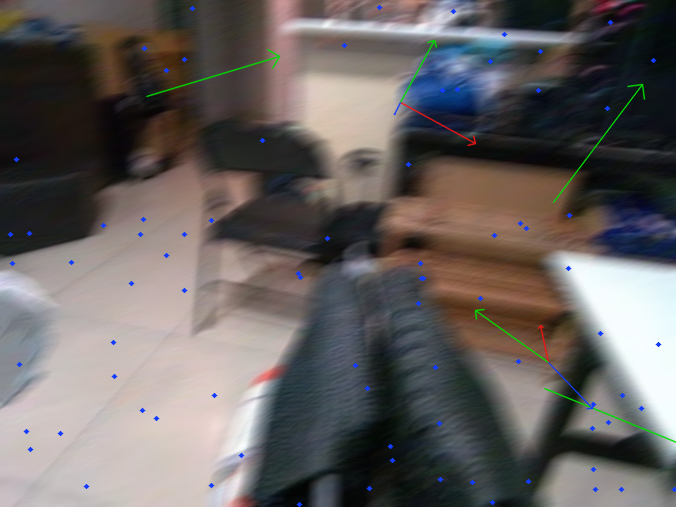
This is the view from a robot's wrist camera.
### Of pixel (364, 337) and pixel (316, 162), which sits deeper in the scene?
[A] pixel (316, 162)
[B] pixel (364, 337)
A

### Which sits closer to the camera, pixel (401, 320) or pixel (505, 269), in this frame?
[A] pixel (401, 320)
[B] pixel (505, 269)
A

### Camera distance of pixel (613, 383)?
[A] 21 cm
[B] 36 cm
B

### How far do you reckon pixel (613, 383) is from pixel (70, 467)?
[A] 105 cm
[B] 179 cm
A

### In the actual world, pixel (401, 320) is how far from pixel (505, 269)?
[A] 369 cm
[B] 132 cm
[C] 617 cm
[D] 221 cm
B

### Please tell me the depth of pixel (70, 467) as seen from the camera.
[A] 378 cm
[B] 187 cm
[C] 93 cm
C

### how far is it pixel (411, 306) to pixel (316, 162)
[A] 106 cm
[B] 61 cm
A

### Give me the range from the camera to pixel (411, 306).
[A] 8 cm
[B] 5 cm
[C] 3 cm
A

